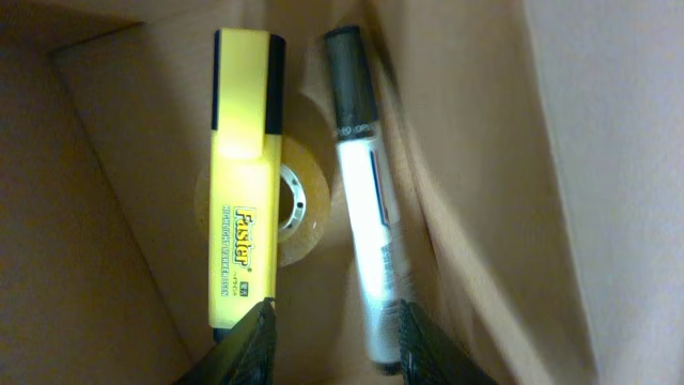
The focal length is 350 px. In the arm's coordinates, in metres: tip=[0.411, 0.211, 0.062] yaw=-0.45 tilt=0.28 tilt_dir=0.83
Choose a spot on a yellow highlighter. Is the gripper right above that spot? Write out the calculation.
Yellow highlighter: pixel (248, 49)
Going straight down, the gripper lands at: (327, 242)
Offset right in the image ≈ -0.028 m
Offset up in the image ≈ 0.078 m
Image right, in the arm's axes = (cos(yaw), sin(yaw)) = (cos(-0.45), sin(-0.45)) = (0.900, -0.435)
Image up, in the arm's axes = (-sin(yaw), cos(yaw)) = (0.435, 0.900)
Move = offset right × image right + offset up × image up = -0.028 × (0.900, -0.435) + 0.078 × (0.435, 0.900) = (0.009, 0.082) m
Target = tip + move = (0.411, 0.211) + (0.009, 0.082) = (0.420, 0.293) m
Distance to move = √(0.009² + 0.082²) = 0.082 m
Lined up (within 0.02 m)? 0.082 ≥ 0.02, so no
